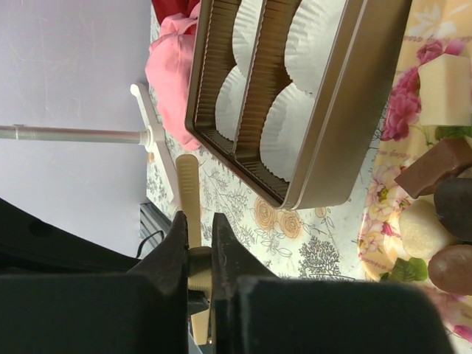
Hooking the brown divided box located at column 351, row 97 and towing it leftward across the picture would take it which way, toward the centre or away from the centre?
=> toward the centre
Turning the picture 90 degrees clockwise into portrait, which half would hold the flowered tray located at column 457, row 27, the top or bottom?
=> bottom
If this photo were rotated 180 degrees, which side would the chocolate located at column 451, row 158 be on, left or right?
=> left
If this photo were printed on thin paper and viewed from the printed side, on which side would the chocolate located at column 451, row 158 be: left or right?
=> right
